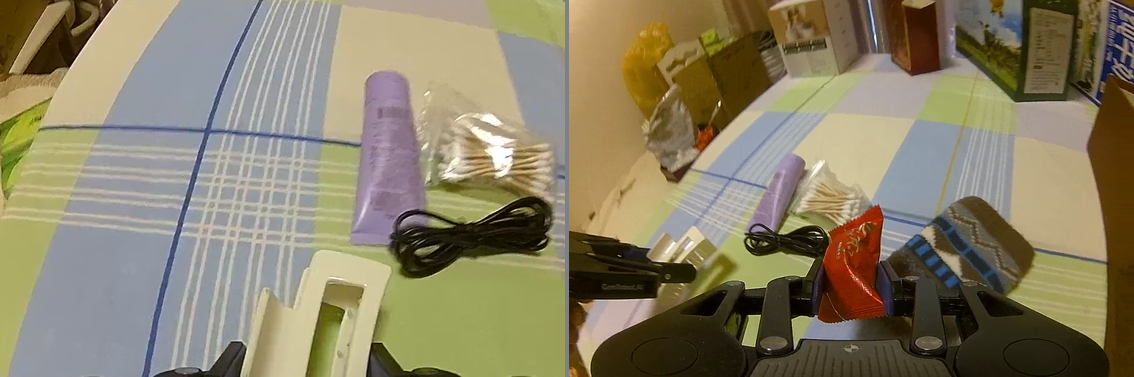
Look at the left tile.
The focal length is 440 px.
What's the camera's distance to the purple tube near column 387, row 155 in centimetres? 22.9 centimetres
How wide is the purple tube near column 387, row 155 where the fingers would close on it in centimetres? 3.4 centimetres
